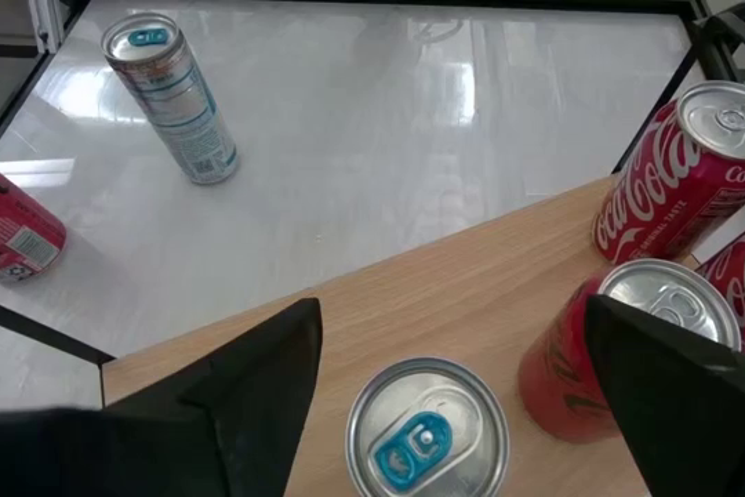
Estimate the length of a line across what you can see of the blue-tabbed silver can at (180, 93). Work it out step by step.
Real size ≈ 4.9 cm
Opposite edges: (148, 116), (203, 79)
Size in the image = √((203 - 148)² + (116 - 79)²) = 66 px
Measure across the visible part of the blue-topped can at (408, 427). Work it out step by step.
Real size ≈ 5.0 cm
Opposite edges: (348, 427), (507, 427)
Size in the image = 507 - 348 = 159 px
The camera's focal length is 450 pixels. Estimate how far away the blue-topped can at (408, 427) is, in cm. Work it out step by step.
Depth = focal length × real size / size in the image = 450 × 5.0 / 159 = 14.2 cm
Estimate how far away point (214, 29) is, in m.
0.52
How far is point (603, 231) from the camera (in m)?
0.31
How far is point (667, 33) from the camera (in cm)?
52.4
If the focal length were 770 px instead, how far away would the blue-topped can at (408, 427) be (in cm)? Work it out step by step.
Depth = focal length × real size / size in the image = 770 × 5.0 / 159 = 24.2 cm
